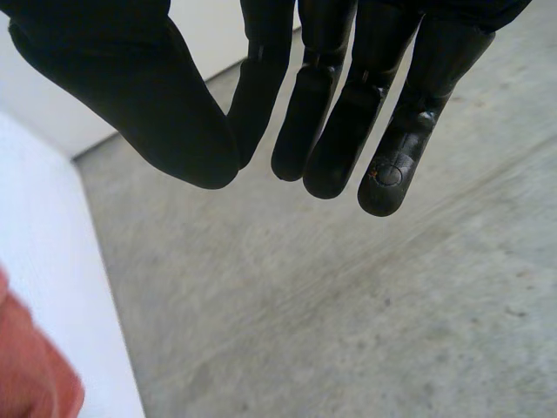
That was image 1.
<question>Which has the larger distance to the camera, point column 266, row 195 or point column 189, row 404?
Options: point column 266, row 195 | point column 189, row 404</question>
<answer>point column 266, row 195</answer>
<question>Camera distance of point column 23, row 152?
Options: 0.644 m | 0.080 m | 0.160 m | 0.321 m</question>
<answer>0.644 m</answer>
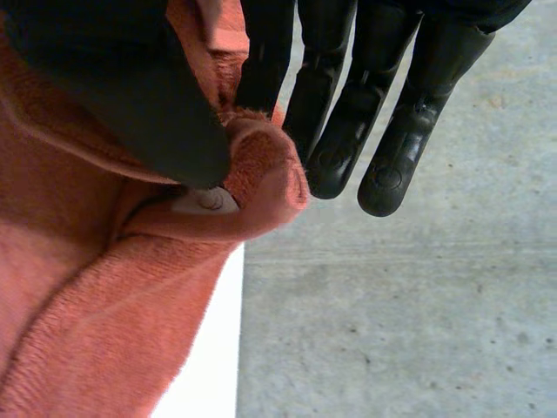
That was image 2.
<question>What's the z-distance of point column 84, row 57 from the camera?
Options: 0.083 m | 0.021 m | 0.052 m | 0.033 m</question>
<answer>0.052 m</answer>
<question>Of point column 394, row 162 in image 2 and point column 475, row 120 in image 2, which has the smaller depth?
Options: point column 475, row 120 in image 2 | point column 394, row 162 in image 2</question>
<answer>point column 394, row 162 in image 2</answer>
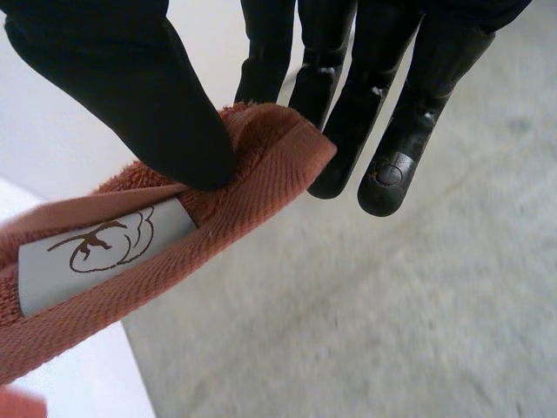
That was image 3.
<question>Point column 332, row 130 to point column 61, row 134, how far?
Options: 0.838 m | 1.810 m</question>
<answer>0.838 m</answer>
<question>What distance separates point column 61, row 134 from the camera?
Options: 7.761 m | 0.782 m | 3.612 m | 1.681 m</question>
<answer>0.782 m</answer>
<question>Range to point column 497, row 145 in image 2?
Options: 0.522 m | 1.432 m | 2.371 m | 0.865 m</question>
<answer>0.522 m</answer>
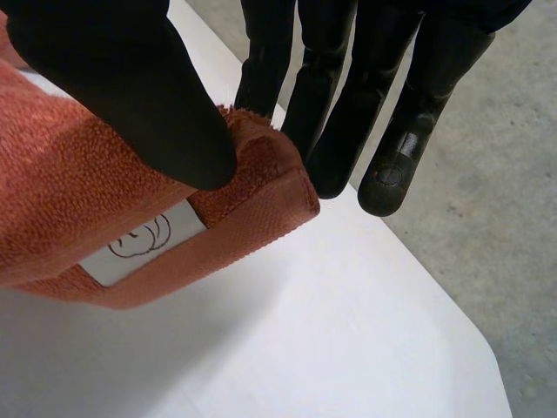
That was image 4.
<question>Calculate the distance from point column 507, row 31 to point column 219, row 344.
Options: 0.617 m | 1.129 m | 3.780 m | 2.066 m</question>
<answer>0.617 m</answer>
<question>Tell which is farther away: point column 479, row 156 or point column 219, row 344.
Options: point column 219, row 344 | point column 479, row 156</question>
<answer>point column 479, row 156</answer>
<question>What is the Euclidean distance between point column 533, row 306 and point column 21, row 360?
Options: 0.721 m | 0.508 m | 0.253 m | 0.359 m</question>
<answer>0.721 m</answer>
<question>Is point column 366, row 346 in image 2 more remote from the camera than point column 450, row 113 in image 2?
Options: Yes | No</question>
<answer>No</answer>
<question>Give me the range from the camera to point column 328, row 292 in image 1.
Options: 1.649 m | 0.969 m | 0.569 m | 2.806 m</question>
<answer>0.569 m</answer>
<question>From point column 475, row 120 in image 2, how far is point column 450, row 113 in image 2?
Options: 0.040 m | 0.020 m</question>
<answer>0.040 m</answer>
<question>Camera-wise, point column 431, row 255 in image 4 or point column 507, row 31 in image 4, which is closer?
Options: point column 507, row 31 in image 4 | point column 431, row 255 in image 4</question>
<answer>point column 507, row 31 in image 4</answer>
